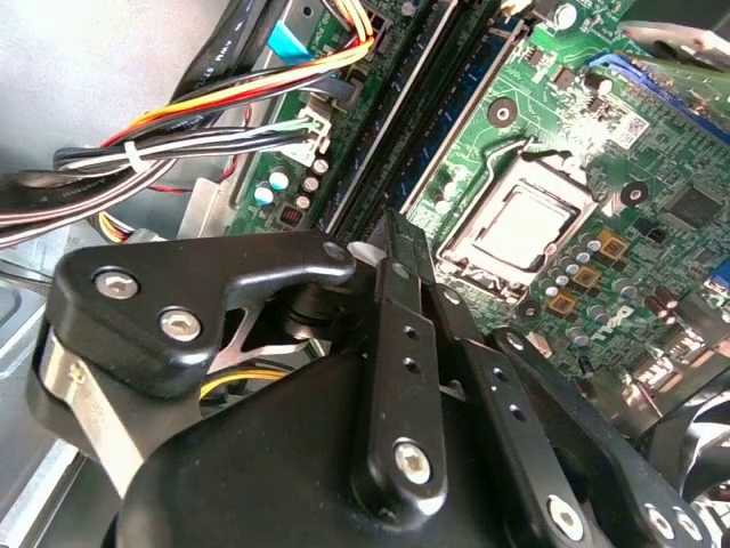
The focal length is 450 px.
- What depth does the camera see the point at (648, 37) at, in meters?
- 0.136 m
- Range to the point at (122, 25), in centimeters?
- 17.6 cm
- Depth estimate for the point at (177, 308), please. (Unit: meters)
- 0.076 m
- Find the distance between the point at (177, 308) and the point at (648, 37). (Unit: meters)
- 0.154 m
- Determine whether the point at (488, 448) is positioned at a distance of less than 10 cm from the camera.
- Yes
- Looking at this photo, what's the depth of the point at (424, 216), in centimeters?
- 20.6 cm
